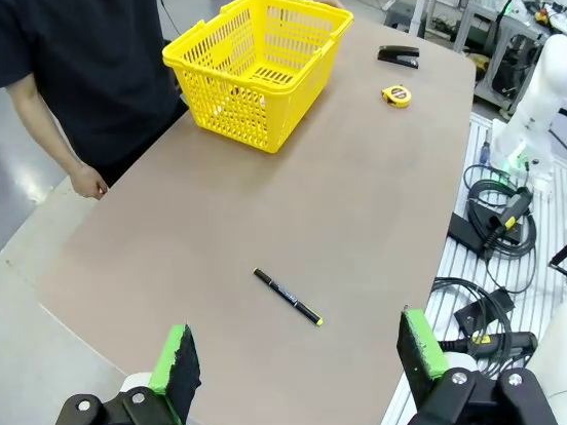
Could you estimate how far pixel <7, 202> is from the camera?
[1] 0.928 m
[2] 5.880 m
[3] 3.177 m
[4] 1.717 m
4
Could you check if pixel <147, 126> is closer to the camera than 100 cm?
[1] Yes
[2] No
1
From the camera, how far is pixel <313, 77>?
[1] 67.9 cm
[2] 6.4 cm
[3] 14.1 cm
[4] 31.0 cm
1
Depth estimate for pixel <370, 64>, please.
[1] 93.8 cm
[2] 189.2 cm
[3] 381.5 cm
1
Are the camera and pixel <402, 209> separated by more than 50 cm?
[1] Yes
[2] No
1
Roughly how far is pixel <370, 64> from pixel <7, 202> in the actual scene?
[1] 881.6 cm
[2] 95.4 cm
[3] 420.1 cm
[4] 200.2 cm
4
